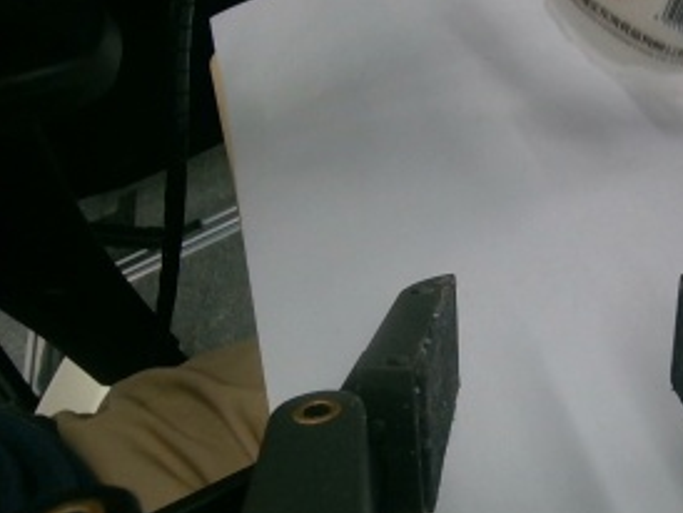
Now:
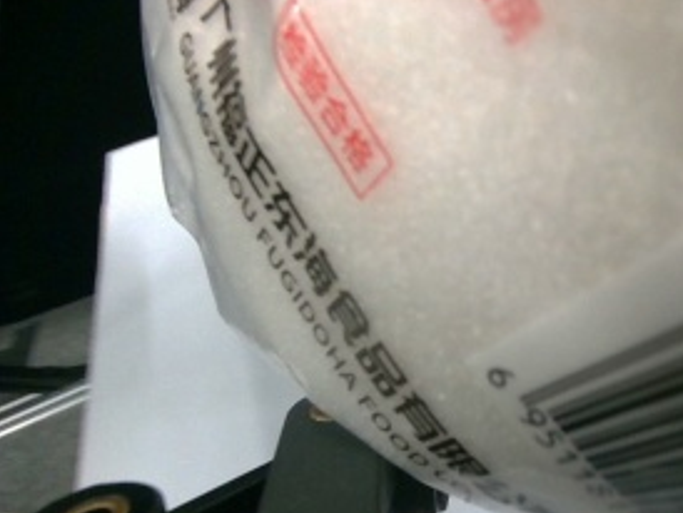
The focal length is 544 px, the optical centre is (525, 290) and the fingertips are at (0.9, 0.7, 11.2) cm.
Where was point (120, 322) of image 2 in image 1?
[253, 158]
